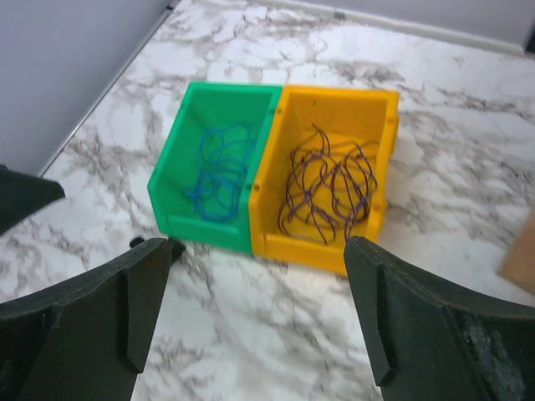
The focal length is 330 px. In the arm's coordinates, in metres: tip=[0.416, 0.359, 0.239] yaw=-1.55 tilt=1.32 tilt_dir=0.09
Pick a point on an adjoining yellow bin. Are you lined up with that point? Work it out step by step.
Adjoining yellow bin: at (349, 114)
Going straight down, the gripper lands at: (319, 306)
Gap right in the image ≈ 0.055 m
Gap up in the image ≈ 0.191 m
Image right, in the arm's axes = (cos(yaw), sin(yaw)) = (cos(-1.55), sin(-1.55)) = (0.021, -1.000)
Image up, in the arm's axes = (-sin(yaw), cos(yaw)) = (1.000, 0.021)
Move = gap right × image right + gap up × image up = 0.055 × (0.021, -1.000) + 0.191 × (1.000, 0.021) = (0.192, -0.051) m
Target = tip + move = (0.416, 0.359) + (0.192, -0.051) = (0.608, 0.308) m
Distance to move = √(0.192² + (-0.051)²) = 0.199 m
Lined up (within 0.02 m)? 0.199 ≥ 0.02, so no
